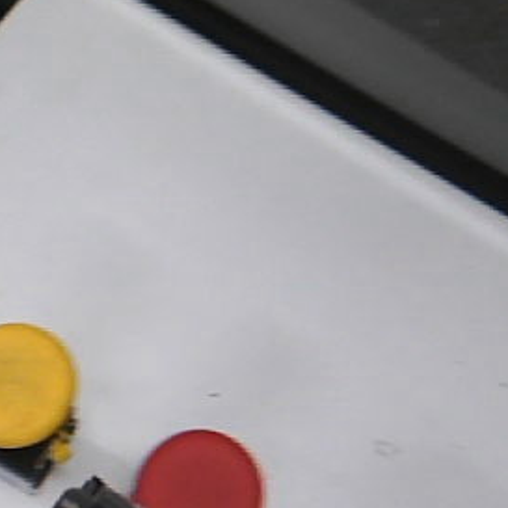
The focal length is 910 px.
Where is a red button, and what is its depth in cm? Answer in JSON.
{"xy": [201, 475], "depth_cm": 26.2}
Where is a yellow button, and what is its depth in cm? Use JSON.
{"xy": [15, 369], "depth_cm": 26.6}
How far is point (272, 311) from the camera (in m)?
0.363
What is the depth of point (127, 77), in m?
0.388
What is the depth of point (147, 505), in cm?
25.9
